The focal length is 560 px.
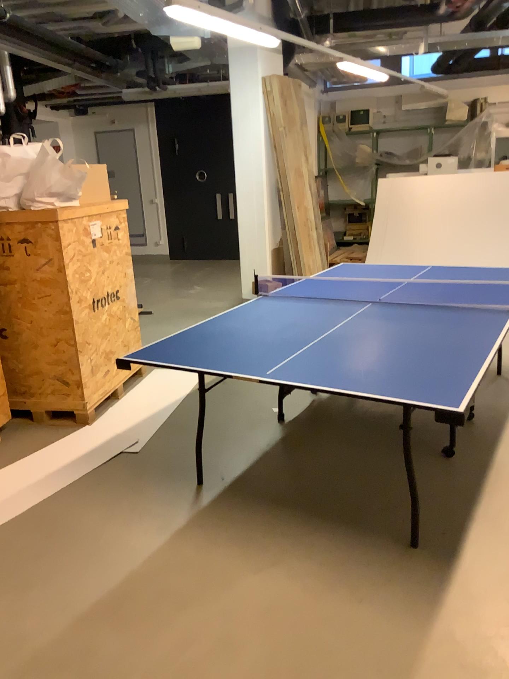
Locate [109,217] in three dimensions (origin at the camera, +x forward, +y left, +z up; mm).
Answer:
(3857, 993, 786)

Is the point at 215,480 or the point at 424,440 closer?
the point at 215,480

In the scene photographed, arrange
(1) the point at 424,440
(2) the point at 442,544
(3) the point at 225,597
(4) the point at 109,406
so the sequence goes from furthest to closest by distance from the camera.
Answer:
1. (4) the point at 109,406
2. (1) the point at 424,440
3. (2) the point at 442,544
4. (3) the point at 225,597

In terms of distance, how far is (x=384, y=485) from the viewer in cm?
278

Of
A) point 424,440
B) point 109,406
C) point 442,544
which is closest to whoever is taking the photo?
point 442,544

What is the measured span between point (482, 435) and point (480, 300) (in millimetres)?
756

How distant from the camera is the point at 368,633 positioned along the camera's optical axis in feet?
6.26

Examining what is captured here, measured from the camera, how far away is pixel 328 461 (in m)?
3.04

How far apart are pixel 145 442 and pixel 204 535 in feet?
3.42

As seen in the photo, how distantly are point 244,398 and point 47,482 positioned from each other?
1475 millimetres

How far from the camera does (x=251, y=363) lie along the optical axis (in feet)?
7.64

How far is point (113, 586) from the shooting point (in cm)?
219

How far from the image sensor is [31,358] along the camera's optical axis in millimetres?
3637

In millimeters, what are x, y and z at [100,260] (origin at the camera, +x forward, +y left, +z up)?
(3832, 1041, 492)

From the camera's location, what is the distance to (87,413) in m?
3.75

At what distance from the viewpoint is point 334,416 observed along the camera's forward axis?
3.59 metres

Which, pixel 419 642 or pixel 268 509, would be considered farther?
pixel 268 509

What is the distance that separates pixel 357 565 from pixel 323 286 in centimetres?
186

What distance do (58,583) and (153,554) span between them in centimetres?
38

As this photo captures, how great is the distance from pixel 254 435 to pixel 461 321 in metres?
1.39

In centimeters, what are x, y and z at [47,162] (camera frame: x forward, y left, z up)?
(336, 123, 102)

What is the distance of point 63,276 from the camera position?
3391 mm

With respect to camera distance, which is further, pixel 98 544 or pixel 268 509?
pixel 268 509
